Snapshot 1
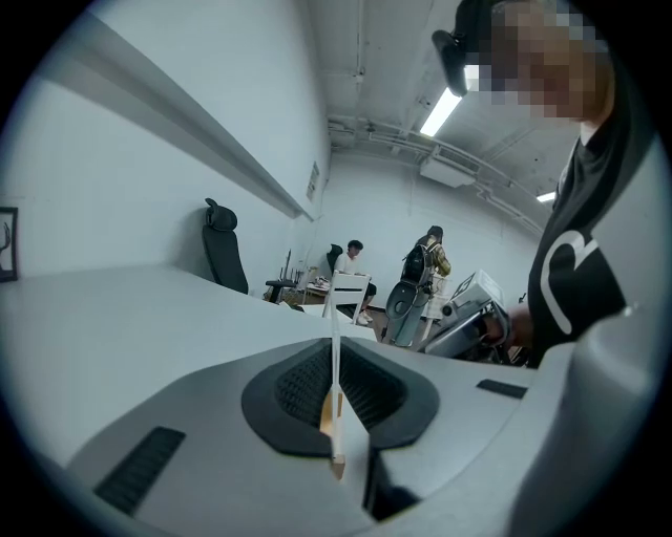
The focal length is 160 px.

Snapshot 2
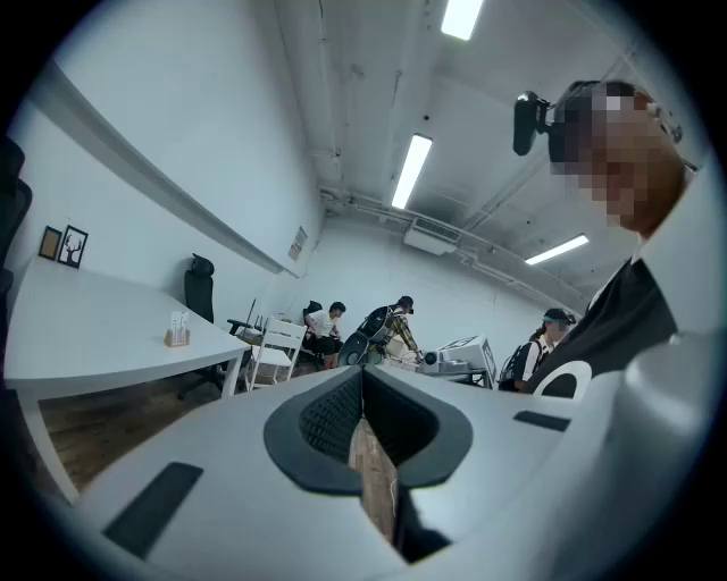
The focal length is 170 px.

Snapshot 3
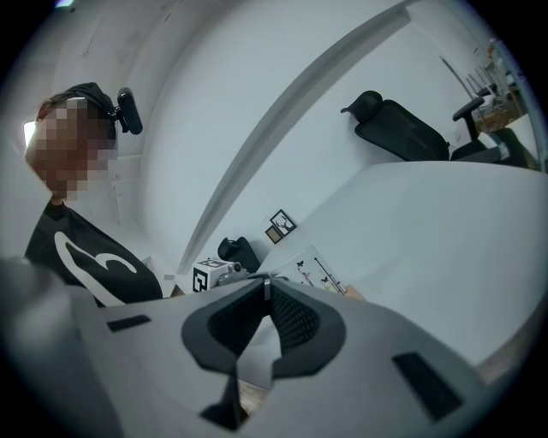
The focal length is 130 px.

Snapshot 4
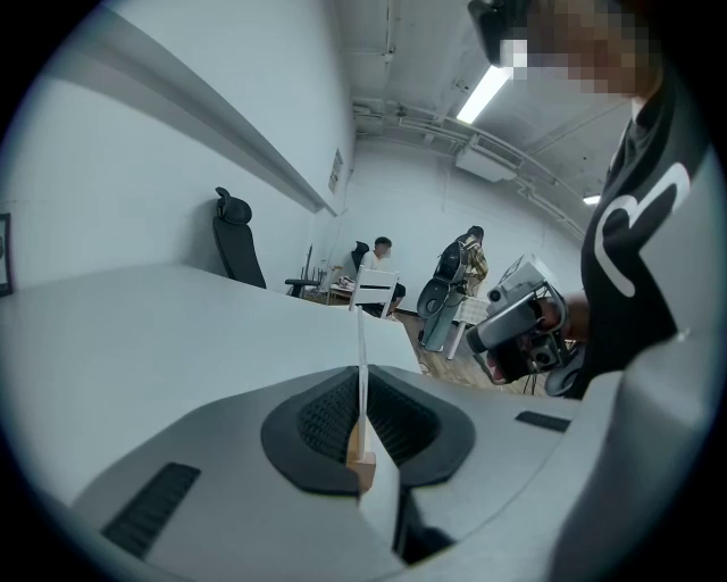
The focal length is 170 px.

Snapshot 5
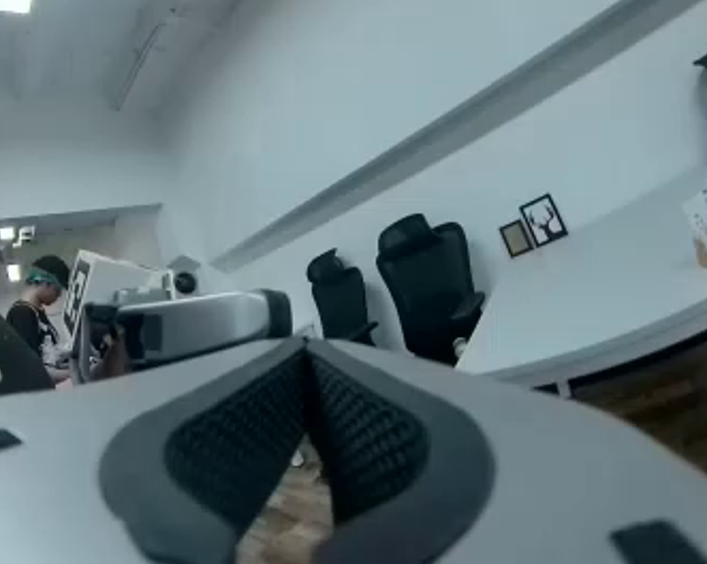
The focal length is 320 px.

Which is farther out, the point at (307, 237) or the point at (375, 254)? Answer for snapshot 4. The point at (375, 254)
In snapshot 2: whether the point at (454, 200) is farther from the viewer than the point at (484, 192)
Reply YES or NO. YES
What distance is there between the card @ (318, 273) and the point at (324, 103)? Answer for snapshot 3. 1.04 m
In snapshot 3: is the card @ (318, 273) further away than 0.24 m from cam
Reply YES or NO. NO
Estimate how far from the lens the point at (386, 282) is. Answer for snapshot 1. 2.75 m
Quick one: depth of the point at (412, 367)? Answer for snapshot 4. 0.30 m
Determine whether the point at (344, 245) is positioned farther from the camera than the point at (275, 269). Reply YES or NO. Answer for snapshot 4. YES
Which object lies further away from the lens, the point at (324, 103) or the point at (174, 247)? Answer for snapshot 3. The point at (174, 247)
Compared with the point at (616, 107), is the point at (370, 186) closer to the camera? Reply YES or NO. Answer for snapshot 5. NO
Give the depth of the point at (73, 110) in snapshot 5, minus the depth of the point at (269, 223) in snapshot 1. 0.38 m
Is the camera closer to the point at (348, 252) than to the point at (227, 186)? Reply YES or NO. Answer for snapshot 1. NO
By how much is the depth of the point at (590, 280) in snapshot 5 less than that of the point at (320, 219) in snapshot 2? 2.36 m
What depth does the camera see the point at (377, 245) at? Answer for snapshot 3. 0.26 m
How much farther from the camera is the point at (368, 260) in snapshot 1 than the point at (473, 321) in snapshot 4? 1.13 m
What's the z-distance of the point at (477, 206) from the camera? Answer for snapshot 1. 2.52 m
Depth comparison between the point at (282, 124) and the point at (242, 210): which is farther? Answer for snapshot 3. The point at (242, 210)
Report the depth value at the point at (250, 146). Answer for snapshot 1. 0.75 m
